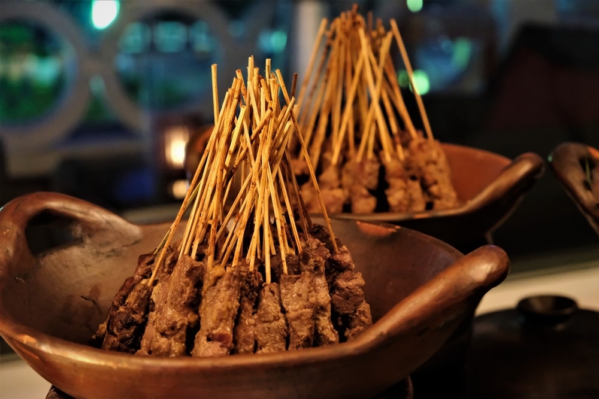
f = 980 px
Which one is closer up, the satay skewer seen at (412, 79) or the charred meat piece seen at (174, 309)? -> charred meat piece
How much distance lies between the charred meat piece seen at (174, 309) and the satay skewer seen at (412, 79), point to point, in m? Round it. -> 0.41
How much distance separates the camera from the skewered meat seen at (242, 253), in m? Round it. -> 0.77
